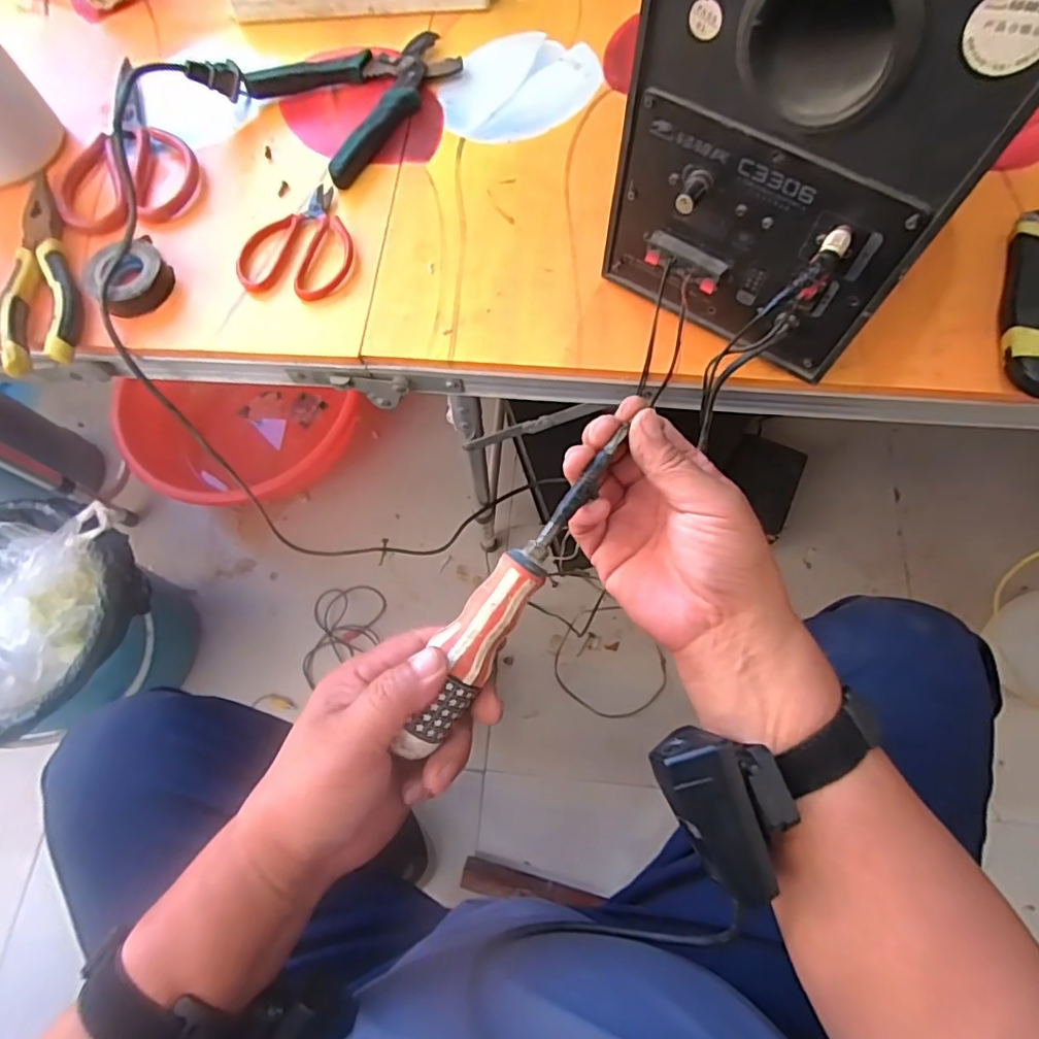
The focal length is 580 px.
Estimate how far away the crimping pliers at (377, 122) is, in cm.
47.8
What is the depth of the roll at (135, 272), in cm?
42.2
